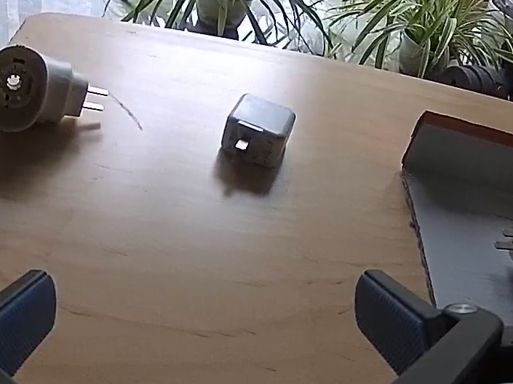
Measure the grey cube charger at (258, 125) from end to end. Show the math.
Actual size ≈ 4.4 cm
Edge pixels: (246, 162), (267, 100)
Size in pixels = √((267 − 246)² + (162 − 100)²) = 65 px
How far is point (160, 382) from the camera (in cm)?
22.5
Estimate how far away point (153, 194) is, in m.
0.314
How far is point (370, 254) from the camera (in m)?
0.307
